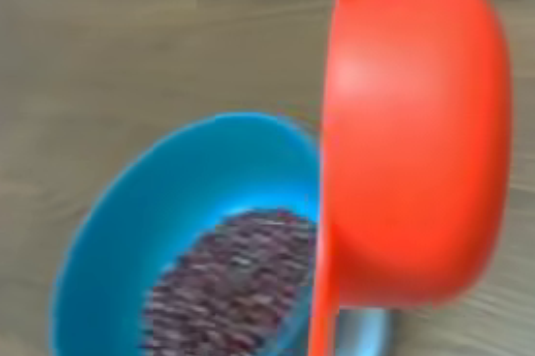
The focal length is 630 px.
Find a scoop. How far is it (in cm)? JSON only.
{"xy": [417, 144], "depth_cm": 8.7}
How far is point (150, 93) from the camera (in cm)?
59.3
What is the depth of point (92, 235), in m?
0.357
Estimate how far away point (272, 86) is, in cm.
51.7
